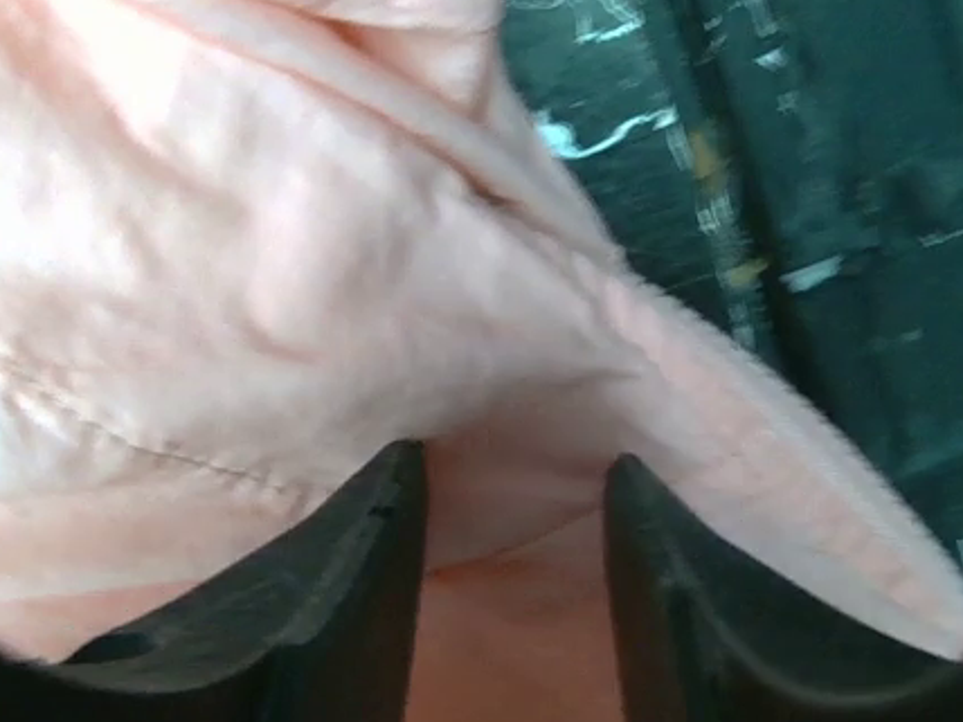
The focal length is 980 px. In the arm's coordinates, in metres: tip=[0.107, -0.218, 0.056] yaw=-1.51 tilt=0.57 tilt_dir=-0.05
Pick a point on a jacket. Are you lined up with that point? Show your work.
Jacket: at (37, 208)
Where the gripper would land: (507, 456)
Error right in the picture ≈ -0.065 m
Error up in the picture ≈ 0.040 m
Picture right, in the arm's axes = (cos(yaw), sin(yaw)) = (cos(-1.51), sin(-1.51)) = (0.061, -0.998)
Picture up, in the arm's axes = (-sin(yaw), cos(yaw)) = (0.998, 0.061)
Move = error right × picture right + error up × picture up = -0.065 × (0.061, -0.998) + 0.040 × (0.998, 0.061) = (0.036, 0.067) m
New position = tip + move = (0.107, -0.218) + (0.036, 0.067) = (0.143, -0.151) m
Length of the move = √(0.036² + 0.067²) = 0.076 m
Lined up (within 0.02 m)? 0.076 ≥ 0.02, so no
